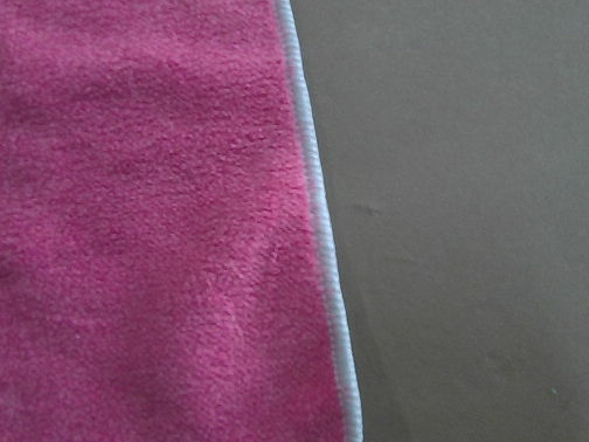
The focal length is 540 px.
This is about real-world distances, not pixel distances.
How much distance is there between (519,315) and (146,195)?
0.421 ft

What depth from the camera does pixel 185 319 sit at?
17.2 centimetres

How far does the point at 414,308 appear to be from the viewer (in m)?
0.173

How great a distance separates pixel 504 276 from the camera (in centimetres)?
17.3

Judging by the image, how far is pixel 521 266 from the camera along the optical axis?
173 millimetres

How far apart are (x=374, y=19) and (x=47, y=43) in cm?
11.9

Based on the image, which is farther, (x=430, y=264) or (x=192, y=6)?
(x=192, y=6)

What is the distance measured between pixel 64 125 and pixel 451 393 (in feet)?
0.520

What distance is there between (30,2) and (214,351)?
0.146 meters

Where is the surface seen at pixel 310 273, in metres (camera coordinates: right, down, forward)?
(0.005, 0.017, 0.175)

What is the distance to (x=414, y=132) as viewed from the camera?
7.30 inches

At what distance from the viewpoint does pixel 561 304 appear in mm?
170

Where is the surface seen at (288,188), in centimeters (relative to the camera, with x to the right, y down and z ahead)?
(-0.2, -1.1, 18.0)

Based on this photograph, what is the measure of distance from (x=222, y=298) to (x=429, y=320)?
0.067 metres

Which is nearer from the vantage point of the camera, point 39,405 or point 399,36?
point 39,405

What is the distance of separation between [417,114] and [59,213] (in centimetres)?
12.7

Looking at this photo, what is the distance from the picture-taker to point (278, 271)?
17.5 centimetres

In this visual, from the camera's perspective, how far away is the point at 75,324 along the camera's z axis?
176 millimetres

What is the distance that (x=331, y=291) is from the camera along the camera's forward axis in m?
0.173

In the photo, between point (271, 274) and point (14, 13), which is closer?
point (271, 274)

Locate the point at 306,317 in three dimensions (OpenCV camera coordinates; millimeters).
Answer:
(4, 31, 172)
